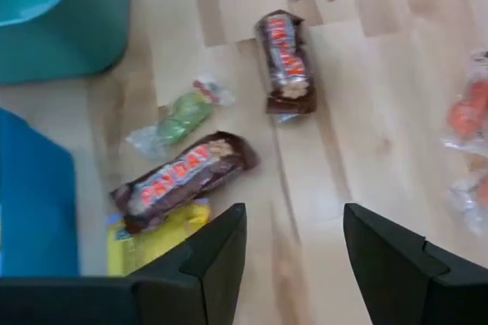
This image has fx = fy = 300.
- Scanning the image column by column from right to left, which do you reach first, the yellow packet at 132,250 or the dark brown-red candy bar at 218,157?
A. the yellow packet B. the dark brown-red candy bar
- B
- Of the right or left border of the picture, which does the blue bin at 25,165 sit away from?
A. left B. right
- B
- Which side of the dark brown-red candy bar would I tap, left or right as seen in the image, to move it farther from the yellow packet at 132,250?
A. right B. left
- B
- If you slide a card upward over the picture from the bottom, which of the dark brown-red candy bar or the yellow packet at 132,250 disappears sooner?
A. the dark brown-red candy bar B. the yellow packet
- B
